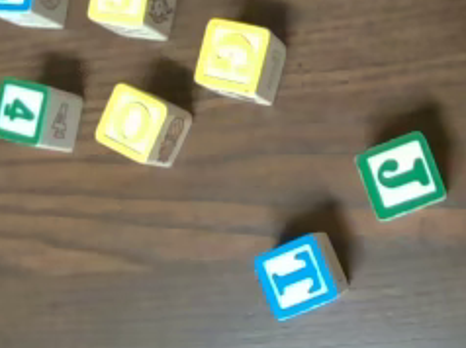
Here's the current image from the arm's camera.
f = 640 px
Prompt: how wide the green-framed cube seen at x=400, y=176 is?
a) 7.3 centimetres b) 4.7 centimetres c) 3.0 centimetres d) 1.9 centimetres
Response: c

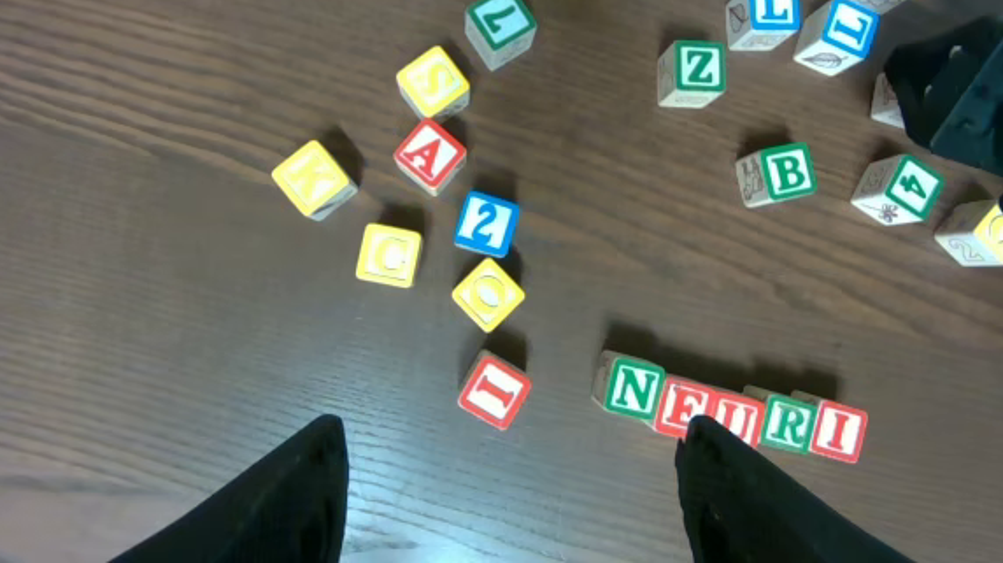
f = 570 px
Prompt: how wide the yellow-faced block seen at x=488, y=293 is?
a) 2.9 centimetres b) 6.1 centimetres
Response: a

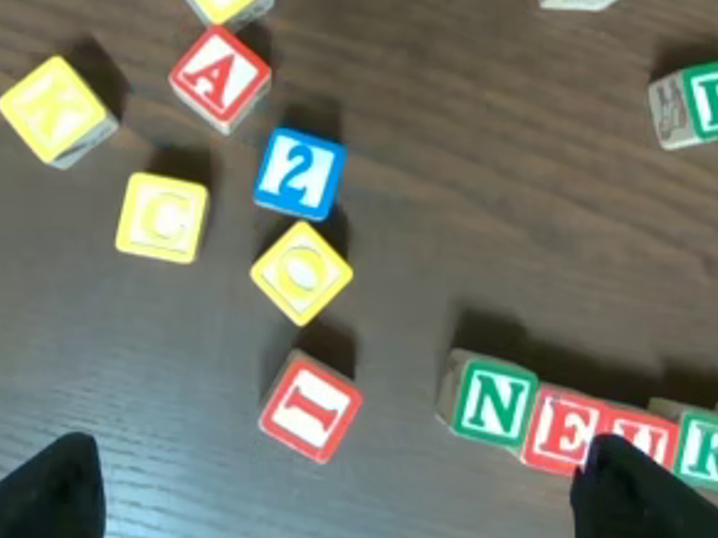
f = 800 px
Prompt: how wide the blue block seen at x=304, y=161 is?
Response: 3.0 centimetres.

